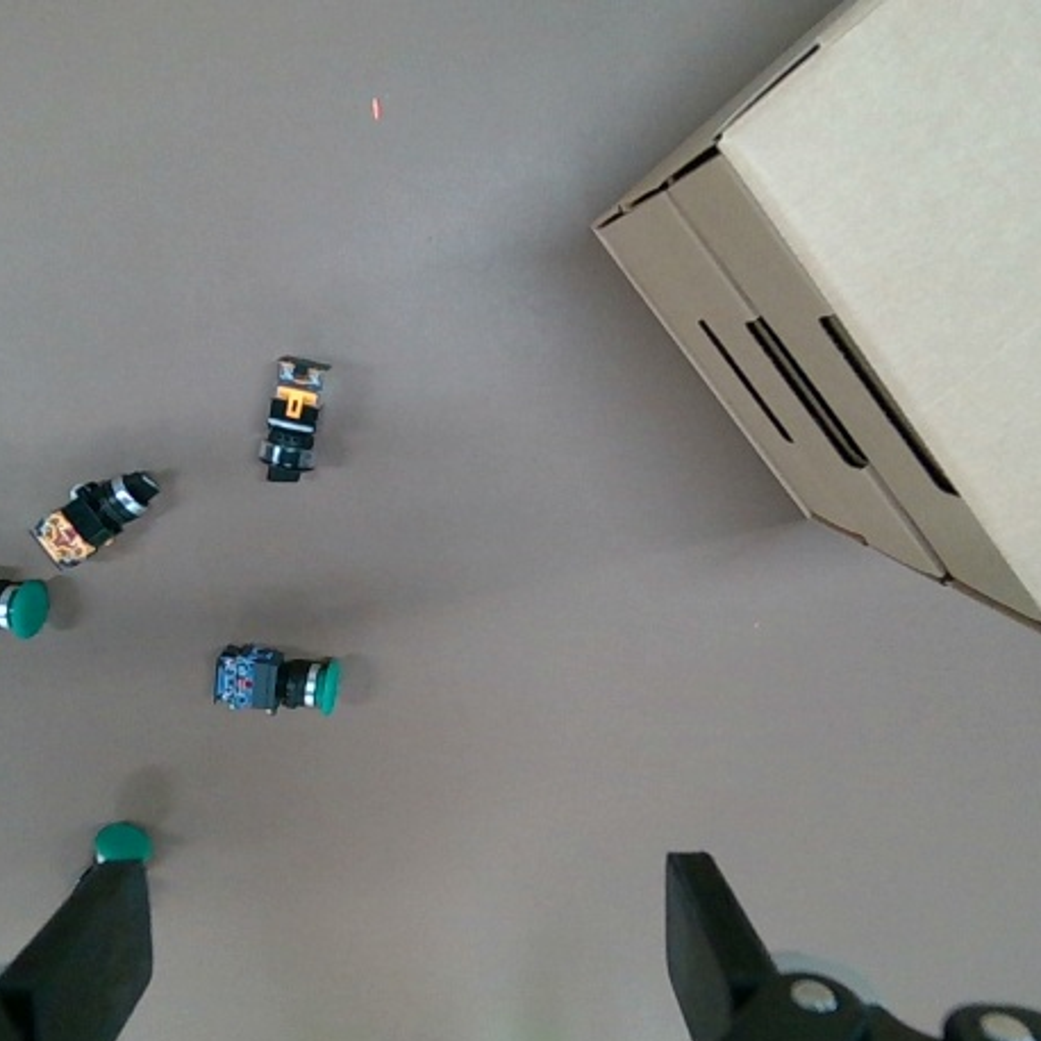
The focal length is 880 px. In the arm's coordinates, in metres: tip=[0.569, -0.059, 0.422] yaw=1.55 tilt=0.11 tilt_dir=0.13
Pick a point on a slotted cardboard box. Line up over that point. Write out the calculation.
Slotted cardboard box: pixel (912, 255)
Going straight down, the gripper lands at: (432, 494)
Error right in the picture ≈ 0.175 m
Error up in the picture ≈ 0.125 m
Picture right, in the arm's axes = (cos(yaw), sin(yaw)) = (cos(1.55), sin(1.55)) = (0.021, 1.000)
Picture up, in the arm's axes = (-sin(yaw), cos(yaw)) = (-1.000, 0.021)
Move = error right * picture right + error up * picture up = 0.175 * (0.021, 1.000) + 0.125 * (-1.000, 0.021) = (-0.121, 0.178) m
New position = tip + move = (0.569, -0.059) + (-0.121, 0.178) = (0.448, 0.119) m
Length of the move = sqrt((-0.121)^2 + 0.178^2) = 0.215 m
Already lined up (within 0.02 m)? 0.215 >= 0.02, so no
